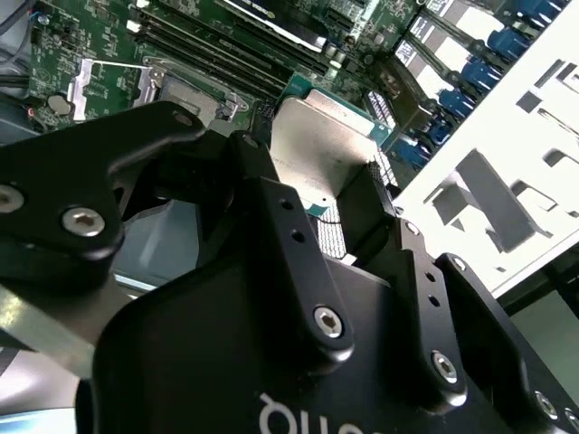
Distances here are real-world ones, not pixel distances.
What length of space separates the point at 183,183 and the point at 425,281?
7.4 cm

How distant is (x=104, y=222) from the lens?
6.5 centimetres

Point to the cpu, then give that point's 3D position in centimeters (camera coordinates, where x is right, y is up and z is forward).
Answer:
[323, 156], at (1.5, 2.5, 15.2)

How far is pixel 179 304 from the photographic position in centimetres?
6.5

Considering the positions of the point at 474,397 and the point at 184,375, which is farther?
the point at 474,397

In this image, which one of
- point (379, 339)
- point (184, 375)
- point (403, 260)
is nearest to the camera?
point (184, 375)

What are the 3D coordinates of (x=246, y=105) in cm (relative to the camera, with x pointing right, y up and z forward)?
(-4.0, 10.8, 35.0)

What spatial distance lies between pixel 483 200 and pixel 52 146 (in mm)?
373

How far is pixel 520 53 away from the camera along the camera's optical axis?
0.181 metres

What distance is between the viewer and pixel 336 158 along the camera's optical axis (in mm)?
152

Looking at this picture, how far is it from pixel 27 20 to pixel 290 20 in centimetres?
24.8

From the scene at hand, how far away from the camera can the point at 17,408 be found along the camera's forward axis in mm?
398

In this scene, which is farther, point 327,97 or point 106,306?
point 327,97

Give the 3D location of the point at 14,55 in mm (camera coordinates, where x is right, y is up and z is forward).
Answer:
(-254, 149, 330)

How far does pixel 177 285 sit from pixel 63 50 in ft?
1.144

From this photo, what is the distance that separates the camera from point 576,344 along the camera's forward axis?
156.8 cm

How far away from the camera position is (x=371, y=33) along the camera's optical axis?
0.308 m

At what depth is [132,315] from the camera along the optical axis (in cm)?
6.0
